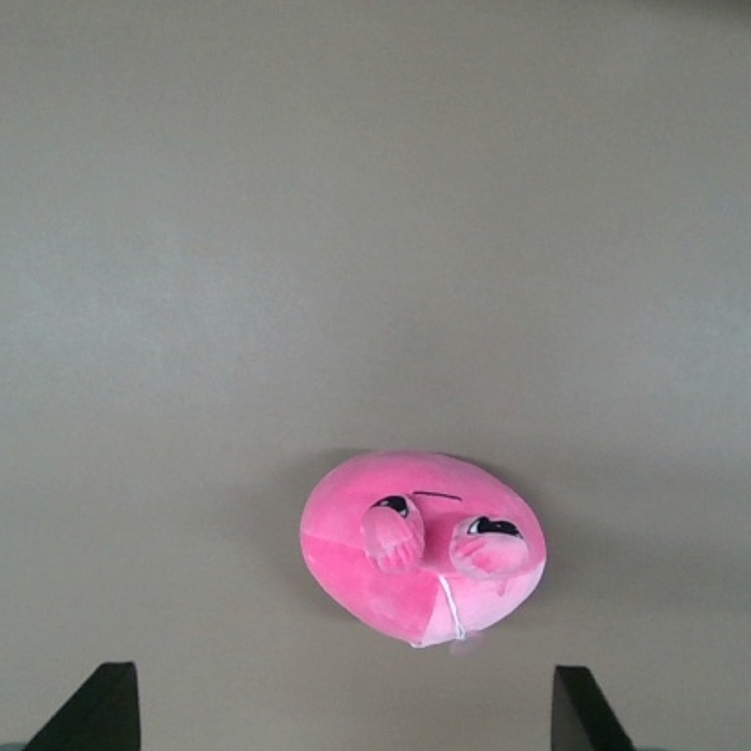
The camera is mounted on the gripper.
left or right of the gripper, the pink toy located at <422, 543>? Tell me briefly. Right, I think.
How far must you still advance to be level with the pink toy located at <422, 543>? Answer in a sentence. That'd be 29.0 cm.
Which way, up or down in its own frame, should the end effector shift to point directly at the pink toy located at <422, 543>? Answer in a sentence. The gripper should go down.
